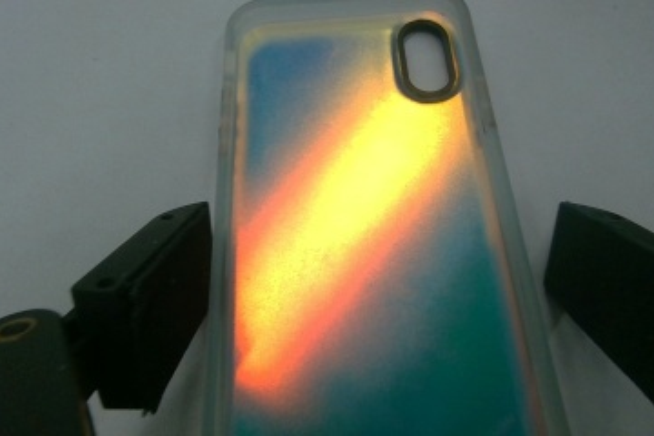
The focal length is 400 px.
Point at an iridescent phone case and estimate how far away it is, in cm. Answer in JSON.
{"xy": [378, 336], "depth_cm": 8.8}
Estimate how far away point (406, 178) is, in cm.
10.1
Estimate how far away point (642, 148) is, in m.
0.112
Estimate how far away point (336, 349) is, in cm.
8.7
